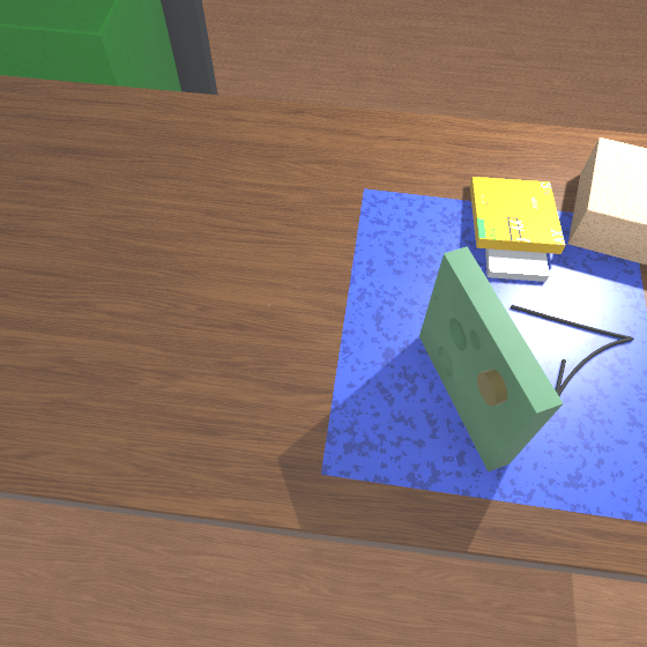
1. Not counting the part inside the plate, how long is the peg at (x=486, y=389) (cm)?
1 centimetre
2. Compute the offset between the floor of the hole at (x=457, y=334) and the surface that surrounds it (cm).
1 centimetre
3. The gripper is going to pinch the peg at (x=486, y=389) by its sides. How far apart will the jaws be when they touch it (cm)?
3 centimetres
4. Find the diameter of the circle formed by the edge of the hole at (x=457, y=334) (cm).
3 centimetres
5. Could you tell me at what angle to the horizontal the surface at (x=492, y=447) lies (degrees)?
90°
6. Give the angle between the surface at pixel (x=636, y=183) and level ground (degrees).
0°
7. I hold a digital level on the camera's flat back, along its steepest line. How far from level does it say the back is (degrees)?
31°
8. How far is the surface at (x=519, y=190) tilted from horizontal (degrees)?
8°
